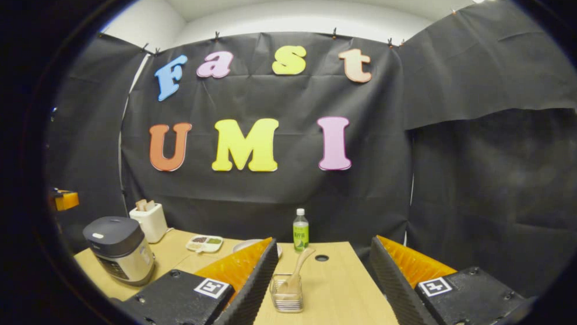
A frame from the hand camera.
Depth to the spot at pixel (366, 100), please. 35.4 in.
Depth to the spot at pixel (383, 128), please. 35.6 in.
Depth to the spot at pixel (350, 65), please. 36.7 in.
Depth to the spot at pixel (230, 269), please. 3.7 in.
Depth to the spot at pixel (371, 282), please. 16.8 in.
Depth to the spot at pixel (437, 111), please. 25.4 in.
